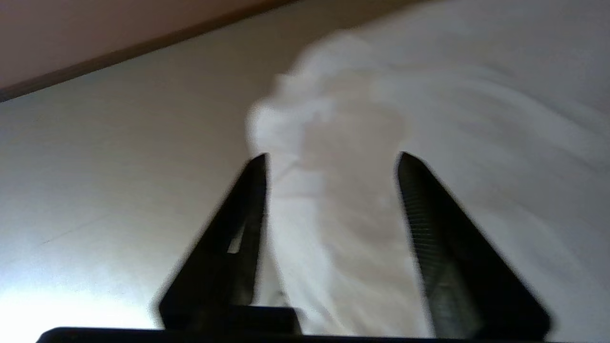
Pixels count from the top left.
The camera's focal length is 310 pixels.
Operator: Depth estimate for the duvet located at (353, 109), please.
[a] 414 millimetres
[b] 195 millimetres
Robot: [a] 414 millimetres
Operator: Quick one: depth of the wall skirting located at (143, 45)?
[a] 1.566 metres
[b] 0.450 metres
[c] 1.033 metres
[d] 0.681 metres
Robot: [c] 1.033 metres
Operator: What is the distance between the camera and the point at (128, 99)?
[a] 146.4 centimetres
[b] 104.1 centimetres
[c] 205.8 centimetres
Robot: [b] 104.1 centimetres
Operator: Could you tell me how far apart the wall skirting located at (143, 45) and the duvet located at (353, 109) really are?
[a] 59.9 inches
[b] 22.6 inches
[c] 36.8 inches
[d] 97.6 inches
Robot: [c] 36.8 inches
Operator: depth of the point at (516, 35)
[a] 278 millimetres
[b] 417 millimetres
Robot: [b] 417 millimetres
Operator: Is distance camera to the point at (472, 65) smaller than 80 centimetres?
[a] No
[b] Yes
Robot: [b] Yes
